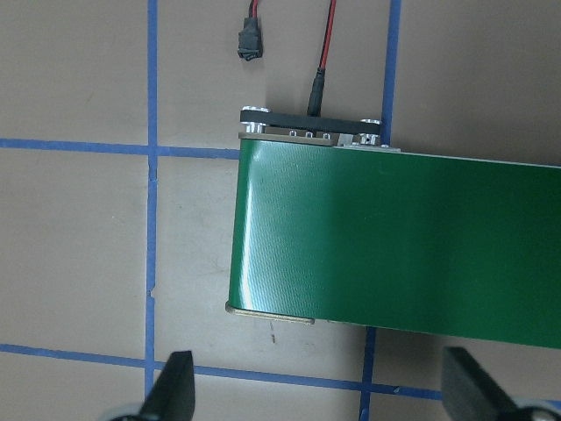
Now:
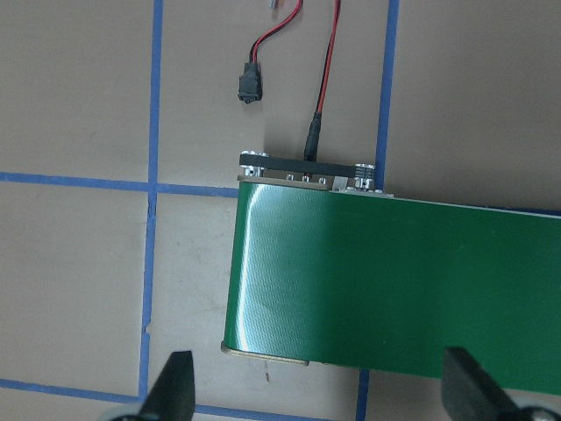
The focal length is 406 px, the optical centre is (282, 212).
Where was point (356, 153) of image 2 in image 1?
[362, 109]
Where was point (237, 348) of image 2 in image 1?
[241, 307]
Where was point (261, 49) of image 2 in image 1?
[261, 3]
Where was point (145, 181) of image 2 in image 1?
[145, 144]
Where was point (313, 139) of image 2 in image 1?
[316, 95]
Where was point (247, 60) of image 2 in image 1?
[247, 15]
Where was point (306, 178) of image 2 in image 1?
[309, 134]
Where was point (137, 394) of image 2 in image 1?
[144, 357]
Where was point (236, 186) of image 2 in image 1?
[237, 146]
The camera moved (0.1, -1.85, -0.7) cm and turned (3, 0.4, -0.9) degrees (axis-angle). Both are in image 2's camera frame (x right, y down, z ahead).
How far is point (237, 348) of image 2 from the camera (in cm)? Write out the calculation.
Same point in image 1: (241, 307)
Lens distortion: small
Corrected for the turn = (241, 307) rotated by (-3, -0.4, 0.9) degrees = (236, 329)
Parallax in y = 329 - 348 = -19 px
Pixels from centre = 329 - 212 = 117 px
Depth = (focal length · move down - pixels from centre · move ahead) / parallax = (406 · (-1.85) - 117 · (-0.7)) / (-19) = (-751.1 - (-81.9)) / (-19) = -669.2 / (-19) = 35.2 cm
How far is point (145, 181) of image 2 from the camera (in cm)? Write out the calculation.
Same point in image 1: (145, 144)
Lens distortion: small
Corrected for the turn = (145, 144) rotated by (-3, -0.4, 0.9) degrees = (144, 163)
Parallax in y = 163 - 181 = -18 px
Pixels from centre = 163 - 212 = -49 px
Depth = (focal length · move down - pixels from centre · move ahead) / parallax = (406 · (-1.85) - (-49) · (-0.7)) / (-18) = (-751.1 - 34.3) / (-18) = -785.4 / (-18) = 43.6 cm
